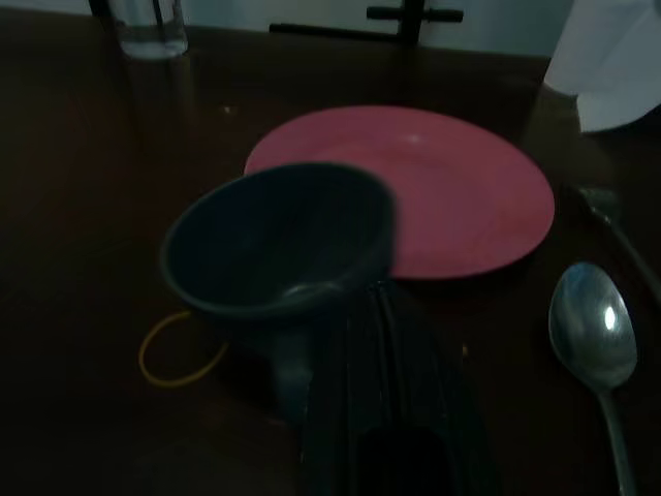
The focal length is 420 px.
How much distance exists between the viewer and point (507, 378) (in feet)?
0.606

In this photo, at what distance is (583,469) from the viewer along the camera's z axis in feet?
0.512

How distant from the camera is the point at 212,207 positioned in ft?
0.598

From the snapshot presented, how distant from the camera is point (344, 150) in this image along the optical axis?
0.335 meters

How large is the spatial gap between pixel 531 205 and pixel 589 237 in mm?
40

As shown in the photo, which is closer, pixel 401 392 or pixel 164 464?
pixel 401 392

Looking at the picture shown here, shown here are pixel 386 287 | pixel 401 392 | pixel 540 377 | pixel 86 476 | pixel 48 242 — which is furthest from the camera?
pixel 48 242

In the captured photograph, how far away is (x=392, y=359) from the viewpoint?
78mm

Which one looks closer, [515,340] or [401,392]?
[401,392]

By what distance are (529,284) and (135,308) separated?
205 mm

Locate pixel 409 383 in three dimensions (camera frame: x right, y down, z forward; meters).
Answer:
(0.014, 0.024, 0.073)

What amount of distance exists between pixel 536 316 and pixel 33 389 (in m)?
0.230

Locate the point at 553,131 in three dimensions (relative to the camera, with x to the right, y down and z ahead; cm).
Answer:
(20.9, -10.8, 39.7)

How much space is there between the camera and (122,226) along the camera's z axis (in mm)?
253

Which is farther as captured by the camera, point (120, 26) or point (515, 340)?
point (120, 26)

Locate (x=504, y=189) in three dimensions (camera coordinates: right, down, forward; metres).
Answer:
(0.121, -0.040, 0.294)

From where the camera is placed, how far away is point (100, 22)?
586mm

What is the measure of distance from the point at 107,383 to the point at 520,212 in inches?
9.72

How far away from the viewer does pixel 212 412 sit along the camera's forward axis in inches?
6.49

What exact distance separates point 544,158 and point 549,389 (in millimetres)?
235

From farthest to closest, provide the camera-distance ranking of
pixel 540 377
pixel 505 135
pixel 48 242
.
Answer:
1. pixel 505 135
2. pixel 48 242
3. pixel 540 377

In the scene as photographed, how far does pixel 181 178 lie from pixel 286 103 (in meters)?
0.156

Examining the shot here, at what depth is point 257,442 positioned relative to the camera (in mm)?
157
